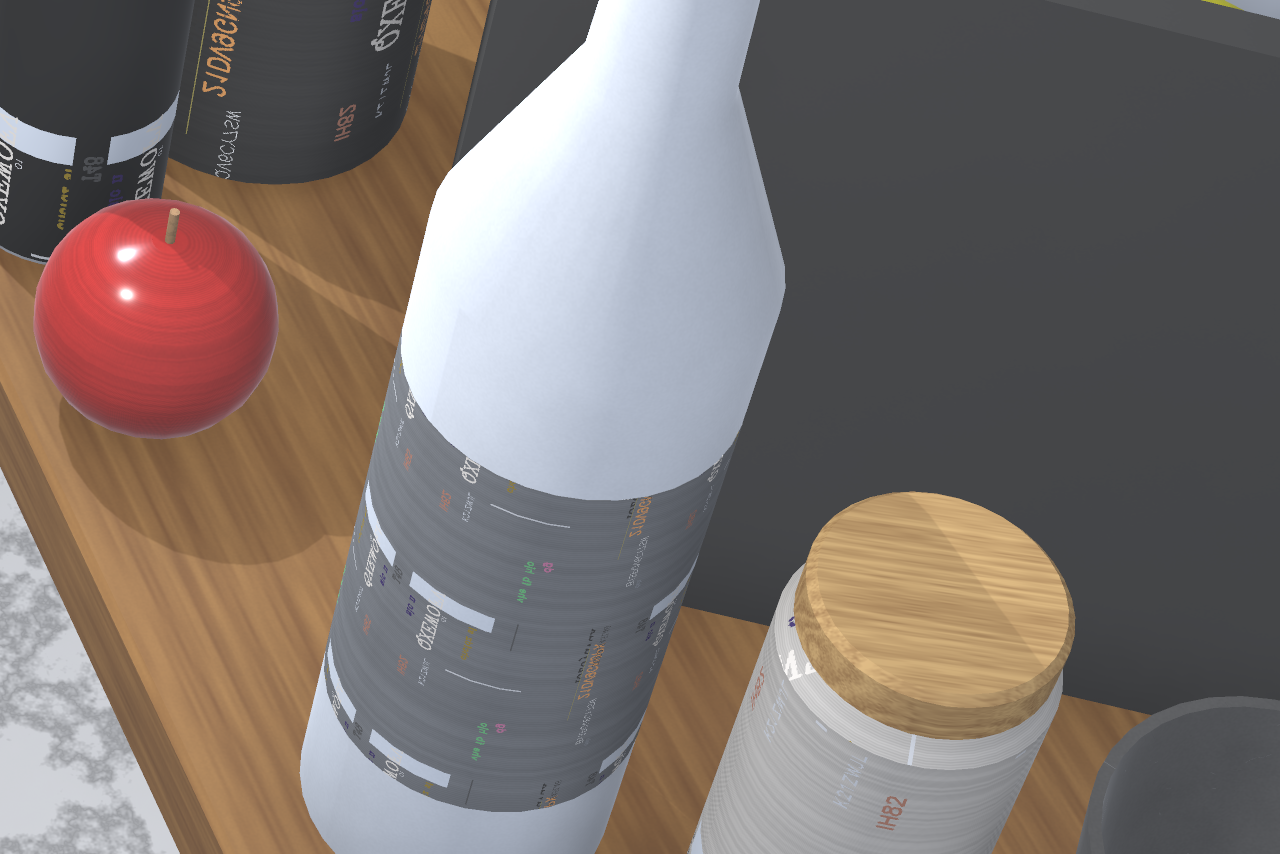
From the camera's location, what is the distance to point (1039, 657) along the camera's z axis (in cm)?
84.6

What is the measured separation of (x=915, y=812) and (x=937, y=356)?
13.8 centimetres

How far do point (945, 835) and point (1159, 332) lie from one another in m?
0.143

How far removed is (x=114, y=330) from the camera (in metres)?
0.988

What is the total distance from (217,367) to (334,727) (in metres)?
0.111

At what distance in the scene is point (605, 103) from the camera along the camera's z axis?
0.794 m

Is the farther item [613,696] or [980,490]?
[980,490]

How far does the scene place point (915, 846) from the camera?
866 millimetres

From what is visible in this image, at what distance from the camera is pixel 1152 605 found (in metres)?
1.006

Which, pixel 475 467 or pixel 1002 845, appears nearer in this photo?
pixel 475 467

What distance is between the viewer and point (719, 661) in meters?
1.018

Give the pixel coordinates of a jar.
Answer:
[896, 688]

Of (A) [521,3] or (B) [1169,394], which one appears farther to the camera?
(B) [1169,394]

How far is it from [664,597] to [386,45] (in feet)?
0.795

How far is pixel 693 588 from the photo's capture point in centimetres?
102.2

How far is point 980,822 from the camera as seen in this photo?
86.9 centimetres

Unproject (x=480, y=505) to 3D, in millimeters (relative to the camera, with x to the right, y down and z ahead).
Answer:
(-34, 17, 849)

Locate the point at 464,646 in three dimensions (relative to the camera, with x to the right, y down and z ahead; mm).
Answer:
(-38, 48, 881)
